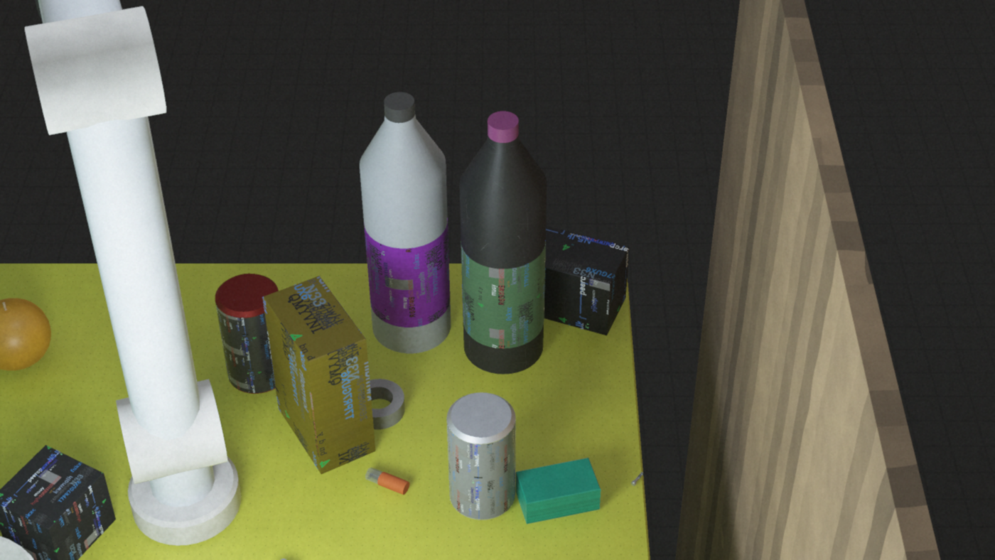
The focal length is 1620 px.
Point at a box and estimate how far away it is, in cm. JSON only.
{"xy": [558, 490], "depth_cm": 159.1}
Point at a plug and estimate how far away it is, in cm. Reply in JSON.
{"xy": [387, 480], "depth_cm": 162.7}
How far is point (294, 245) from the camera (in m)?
3.042
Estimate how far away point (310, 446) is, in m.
1.645
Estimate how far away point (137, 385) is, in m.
1.456
